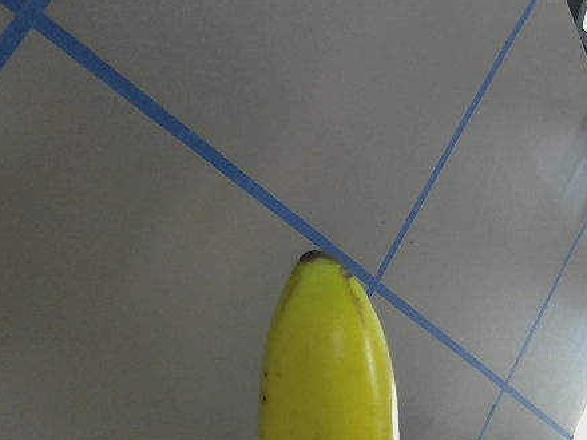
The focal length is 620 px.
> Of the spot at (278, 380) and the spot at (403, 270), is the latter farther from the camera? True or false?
true
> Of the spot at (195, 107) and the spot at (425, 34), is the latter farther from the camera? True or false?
true
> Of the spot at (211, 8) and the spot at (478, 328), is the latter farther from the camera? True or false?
true
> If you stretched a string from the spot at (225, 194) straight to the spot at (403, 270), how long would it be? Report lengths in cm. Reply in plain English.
The 3D distance between the spot at (225, 194) and the spot at (403, 270) comes to 25.3 centimetres.
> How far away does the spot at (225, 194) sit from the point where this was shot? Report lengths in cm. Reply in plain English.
By my estimate, the spot at (225, 194) is 44.8 centimetres from the camera.
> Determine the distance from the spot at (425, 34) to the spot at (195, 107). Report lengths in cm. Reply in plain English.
The spot at (425, 34) and the spot at (195, 107) are 24.6 centimetres apart.
